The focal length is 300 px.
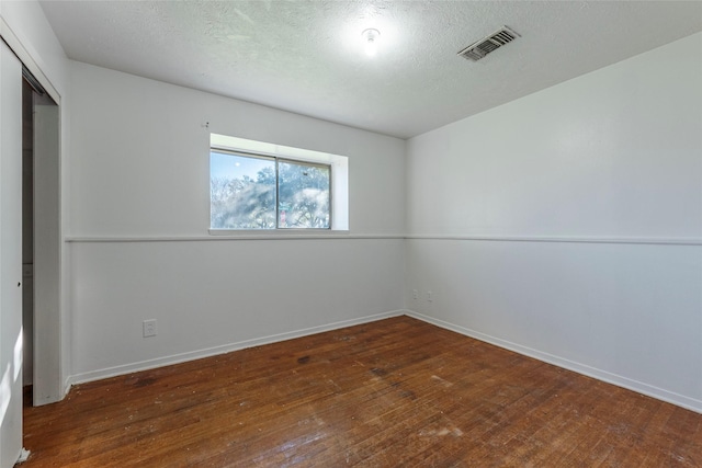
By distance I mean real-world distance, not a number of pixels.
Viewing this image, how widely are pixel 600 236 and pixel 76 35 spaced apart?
13.6 ft

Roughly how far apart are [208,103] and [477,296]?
3406 mm

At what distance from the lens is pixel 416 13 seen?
1796mm

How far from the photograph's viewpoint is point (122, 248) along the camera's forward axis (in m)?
2.47

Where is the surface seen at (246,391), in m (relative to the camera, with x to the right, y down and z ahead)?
(-0.77, 1.16, 2.18)

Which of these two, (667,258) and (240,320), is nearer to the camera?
(667,258)

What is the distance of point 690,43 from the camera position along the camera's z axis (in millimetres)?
2014

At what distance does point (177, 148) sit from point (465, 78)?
261cm

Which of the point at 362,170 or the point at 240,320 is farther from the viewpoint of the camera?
the point at 362,170

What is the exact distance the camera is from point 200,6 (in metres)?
1.74

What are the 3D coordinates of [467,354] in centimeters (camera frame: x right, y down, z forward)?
(112, 116, 286)

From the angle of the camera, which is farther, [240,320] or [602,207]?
[240,320]

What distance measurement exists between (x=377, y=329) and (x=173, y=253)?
233 centimetres

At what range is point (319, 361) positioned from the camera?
271cm

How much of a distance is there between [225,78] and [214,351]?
2.47 m

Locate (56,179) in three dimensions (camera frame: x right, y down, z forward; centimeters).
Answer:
(-201, -37, 203)

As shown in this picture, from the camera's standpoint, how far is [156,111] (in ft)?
8.52

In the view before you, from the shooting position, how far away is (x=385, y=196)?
411 centimetres

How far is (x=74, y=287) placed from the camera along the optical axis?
2.29m

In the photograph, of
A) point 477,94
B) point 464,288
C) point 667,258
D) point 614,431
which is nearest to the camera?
point 614,431

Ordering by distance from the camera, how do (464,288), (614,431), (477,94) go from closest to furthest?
(614,431) → (477,94) → (464,288)

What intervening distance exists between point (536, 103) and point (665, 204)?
133cm

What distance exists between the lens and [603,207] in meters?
2.41
